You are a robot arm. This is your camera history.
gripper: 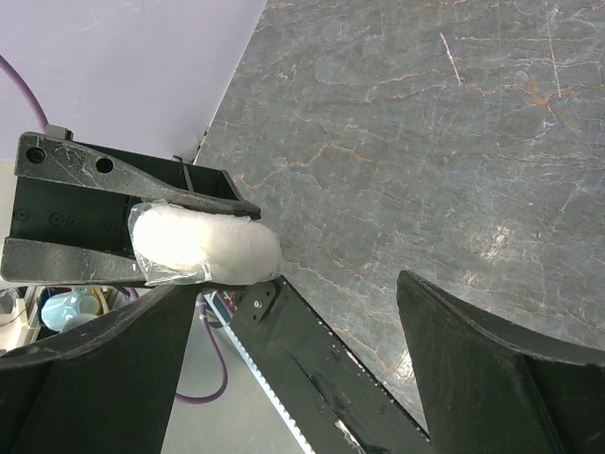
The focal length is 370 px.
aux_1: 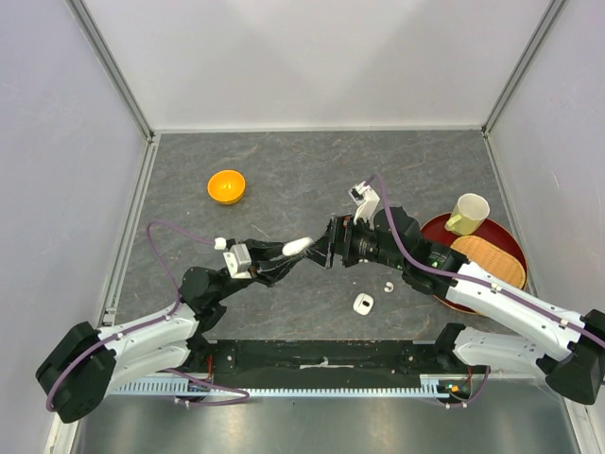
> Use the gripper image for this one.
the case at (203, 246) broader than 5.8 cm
No
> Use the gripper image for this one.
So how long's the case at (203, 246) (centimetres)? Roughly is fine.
6
